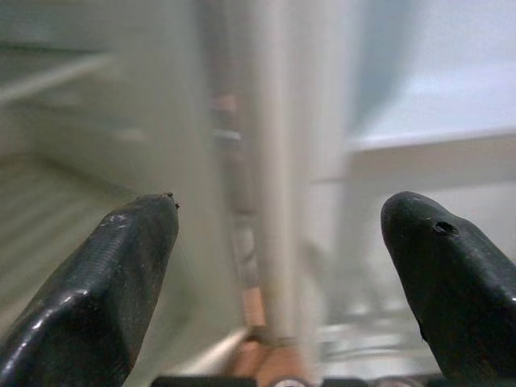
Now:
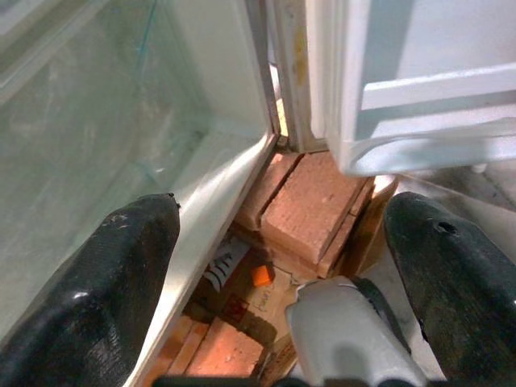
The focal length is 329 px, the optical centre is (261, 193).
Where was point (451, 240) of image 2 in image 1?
on the gripper
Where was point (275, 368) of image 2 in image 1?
out of view
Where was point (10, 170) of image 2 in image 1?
out of view
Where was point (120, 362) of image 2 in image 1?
on the gripper
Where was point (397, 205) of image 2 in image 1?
on the gripper
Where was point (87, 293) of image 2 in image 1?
on the gripper
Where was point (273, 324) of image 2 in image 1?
out of view
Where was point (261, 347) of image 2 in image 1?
out of view
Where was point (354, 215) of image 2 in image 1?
out of view
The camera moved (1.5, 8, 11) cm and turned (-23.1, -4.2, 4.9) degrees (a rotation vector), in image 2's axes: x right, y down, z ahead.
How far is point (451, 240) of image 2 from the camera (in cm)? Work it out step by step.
Same point in image 1: it moves with the camera, so can't triangulate
Depth ≈ 7.0 cm
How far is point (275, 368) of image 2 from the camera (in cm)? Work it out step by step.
Same point in image 1: out of view, so can't triangulate
Depth ≈ 48.0 cm
